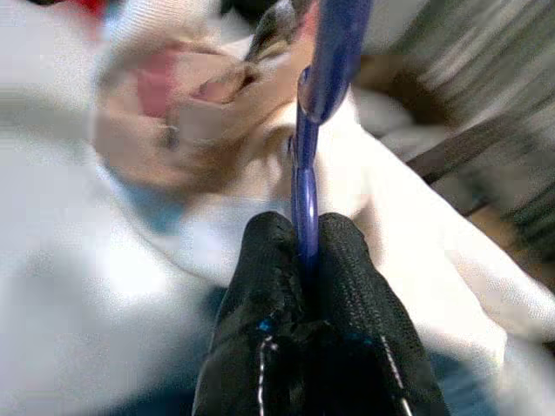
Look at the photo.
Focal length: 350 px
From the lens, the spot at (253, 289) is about 2.5 in away.
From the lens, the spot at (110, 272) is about 10.9 in away.
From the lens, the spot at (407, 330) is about 2.4 in away.
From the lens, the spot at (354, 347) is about 2.3 in away.
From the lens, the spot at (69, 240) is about 10.9 in away.
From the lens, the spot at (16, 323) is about 8.9 in away.
